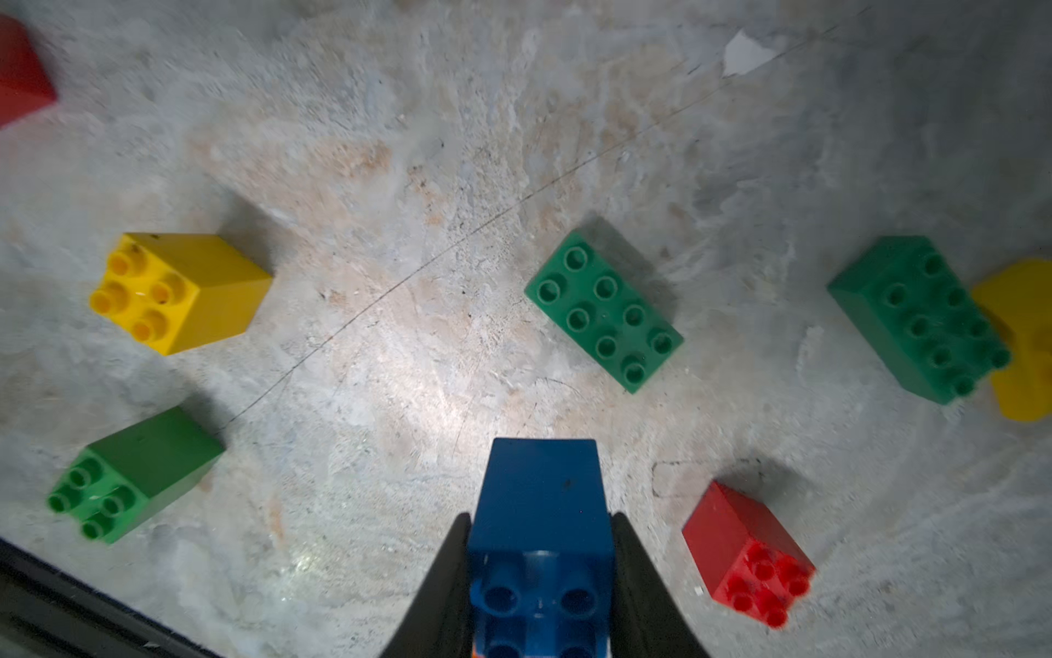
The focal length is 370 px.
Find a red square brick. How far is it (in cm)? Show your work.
Location: (745, 547)
Opposite edges: (718, 603), (772, 515)
Span in pixels = sqrt((772 - 718)**2 + (603 - 515)**2) = 103 px
True span ~ 4.7 cm
Distance from the camera = focal length * true span / span in pixels = 370 * 4.7 / 103 = 16.9 cm
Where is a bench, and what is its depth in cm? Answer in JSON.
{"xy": [399, 170], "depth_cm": 16.3}
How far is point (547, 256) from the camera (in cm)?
17.0
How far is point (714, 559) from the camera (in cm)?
16.7
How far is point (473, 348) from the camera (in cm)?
17.8
